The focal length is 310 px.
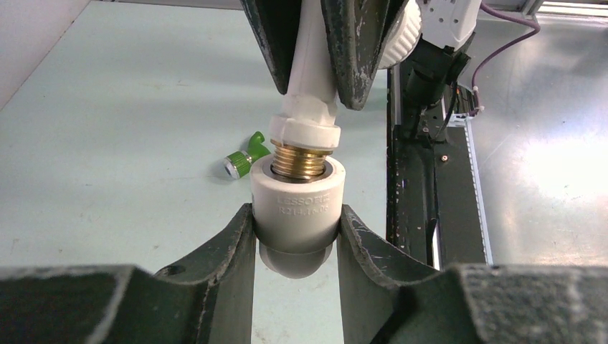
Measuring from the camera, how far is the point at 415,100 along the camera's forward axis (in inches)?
20.88

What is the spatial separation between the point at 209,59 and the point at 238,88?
108mm

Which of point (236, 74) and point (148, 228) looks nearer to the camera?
point (148, 228)

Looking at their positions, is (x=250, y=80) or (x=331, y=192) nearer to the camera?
(x=331, y=192)

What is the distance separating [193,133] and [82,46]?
371 mm

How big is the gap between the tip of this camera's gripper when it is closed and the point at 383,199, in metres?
0.34

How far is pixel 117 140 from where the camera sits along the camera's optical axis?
0.53 meters

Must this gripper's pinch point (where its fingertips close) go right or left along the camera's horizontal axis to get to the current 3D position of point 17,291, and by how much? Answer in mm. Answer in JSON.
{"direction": "left", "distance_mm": 28}

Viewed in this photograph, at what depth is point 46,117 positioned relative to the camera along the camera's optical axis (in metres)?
0.56

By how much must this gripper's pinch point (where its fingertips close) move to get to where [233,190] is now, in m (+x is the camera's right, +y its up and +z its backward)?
(-0.110, -0.009, -0.328)

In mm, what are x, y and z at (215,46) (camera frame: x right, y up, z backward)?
(-191, 265, -647)

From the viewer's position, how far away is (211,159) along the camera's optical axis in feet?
1.66

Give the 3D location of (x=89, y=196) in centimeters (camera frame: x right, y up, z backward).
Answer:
(-33.7, -3.6, -47.5)

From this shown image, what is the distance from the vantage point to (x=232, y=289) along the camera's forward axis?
0.07 meters

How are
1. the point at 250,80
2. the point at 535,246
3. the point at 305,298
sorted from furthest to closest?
the point at 250,80
the point at 535,246
the point at 305,298

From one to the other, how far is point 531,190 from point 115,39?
85.0 cm

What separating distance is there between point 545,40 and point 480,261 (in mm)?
532

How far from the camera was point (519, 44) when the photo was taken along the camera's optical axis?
2.095 ft

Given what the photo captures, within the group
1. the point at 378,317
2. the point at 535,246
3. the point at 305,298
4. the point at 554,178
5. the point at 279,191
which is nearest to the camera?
the point at 378,317

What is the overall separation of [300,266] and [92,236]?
1.460 feet

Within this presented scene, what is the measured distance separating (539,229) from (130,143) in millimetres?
654

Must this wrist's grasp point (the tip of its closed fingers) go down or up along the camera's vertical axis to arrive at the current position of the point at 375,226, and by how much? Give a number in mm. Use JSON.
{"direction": "down", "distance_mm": 60}

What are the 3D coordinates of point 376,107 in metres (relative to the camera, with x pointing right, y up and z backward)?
(0.127, 0.118, -0.559)

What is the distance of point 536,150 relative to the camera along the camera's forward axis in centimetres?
50.5

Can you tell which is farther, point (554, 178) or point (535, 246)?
point (554, 178)

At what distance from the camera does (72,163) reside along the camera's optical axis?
50.7 centimetres

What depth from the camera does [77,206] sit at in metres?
0.47
